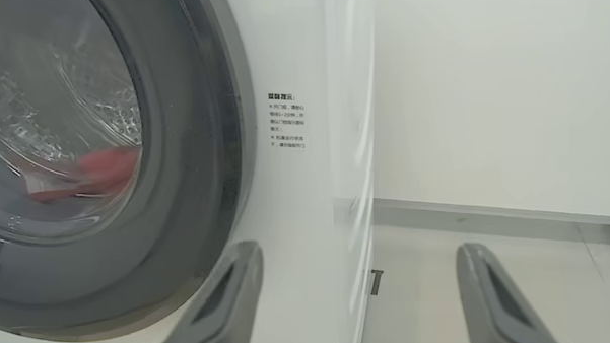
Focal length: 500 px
Pixel (523, 87) — depth, in cm? Return JSON.
Answer: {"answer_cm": 88.3}
Pixel (27, 92) — depth, in cm? Return JSON.
Answer: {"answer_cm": 50.1}
Pixel (196, 124) — depth, in cm? Return JSON.
Answer: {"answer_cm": 37.9}
Pixel (481, 233) — depth, in cm? Return JSON.
Answer: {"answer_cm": 105.5}
Pixel (537, 192) — depth, in cm? Return JSON.
Answer: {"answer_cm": 94.9}
Pixel (99, 293) — depth, in cm? Return JSON.
Answer: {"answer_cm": 45.5}
Distance of pixel (227, 208) from the lens, in cm? Return JSON.
Answer: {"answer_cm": 39.1}
